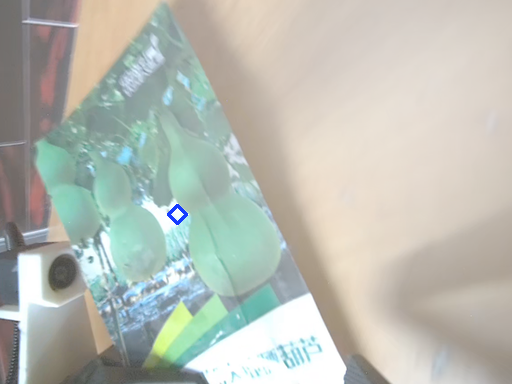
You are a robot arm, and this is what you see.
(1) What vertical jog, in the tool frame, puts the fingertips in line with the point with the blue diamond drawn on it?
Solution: Roughly 0.02 m up.
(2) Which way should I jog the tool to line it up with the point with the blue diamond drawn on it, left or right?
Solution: Left.
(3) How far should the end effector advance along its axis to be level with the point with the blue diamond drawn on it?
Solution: Roughly 0.06 m ahead of the tips.
